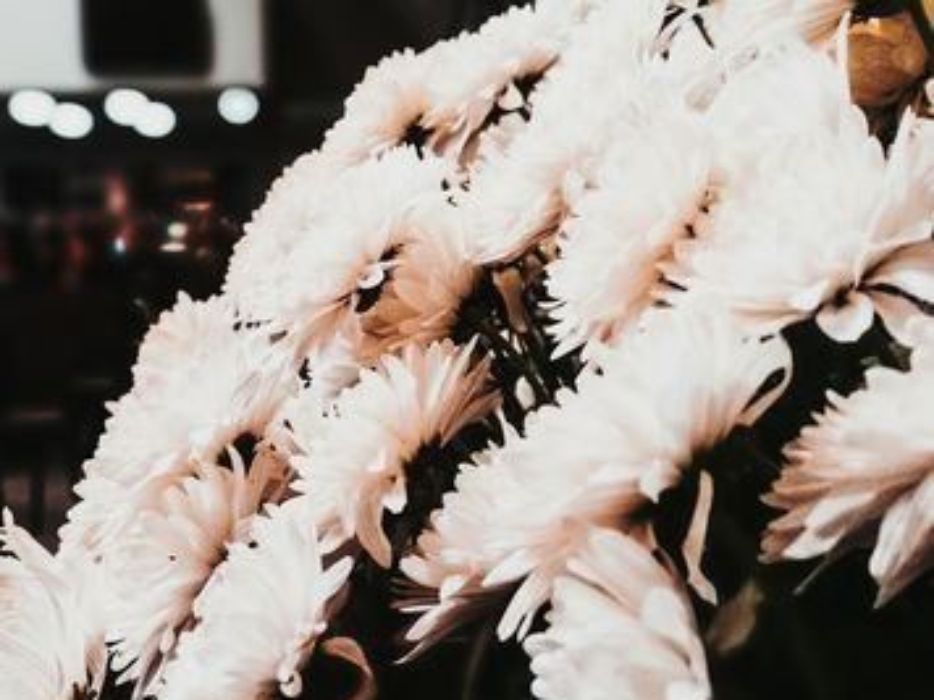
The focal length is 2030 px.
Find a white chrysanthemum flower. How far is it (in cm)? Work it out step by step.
Location: (591, 467)
Opposite edges: (410, 633), (780, 339)
Span in pixels = sqrt((780 - 410)**2 + (633 - 339)**2) = 473 px
Actual span ~ 10.9 cm
Depth = focal length * actual span / span in pixels = 2030 * 10.9 / 473 = 46.8 cm
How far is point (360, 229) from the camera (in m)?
0.576
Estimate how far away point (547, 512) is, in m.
0.468
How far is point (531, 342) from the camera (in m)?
0.586
